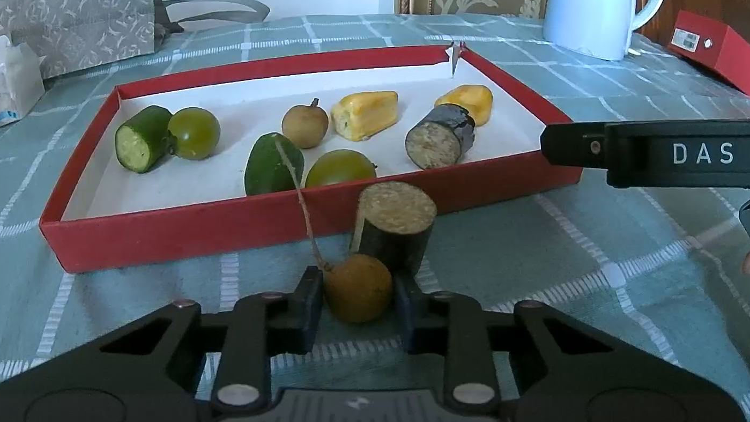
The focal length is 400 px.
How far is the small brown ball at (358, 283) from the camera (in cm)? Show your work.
Physical size: about 2.6 cm
Edge pixels: (358, 254), (358, 323)
Size in pixels = 323 - 254 = 69 px
Depth = focal length * physical size / size in pixels = 400 * 2.6 / 69 = 15.1 cm
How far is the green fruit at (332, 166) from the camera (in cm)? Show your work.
Physical size: about 3.0 cm
Edge pixels: (309, 170), (370, 161)
Size in pixels = sqrt((370 - 309)^2 + (170 - 161)^2) = 62 px
Depth = focal length * physical size / size in pixels = 400 * 3.0 / 62 = 19.4 cm
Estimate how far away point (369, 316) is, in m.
0.144
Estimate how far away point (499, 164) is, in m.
0.197
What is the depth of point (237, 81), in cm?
32.1
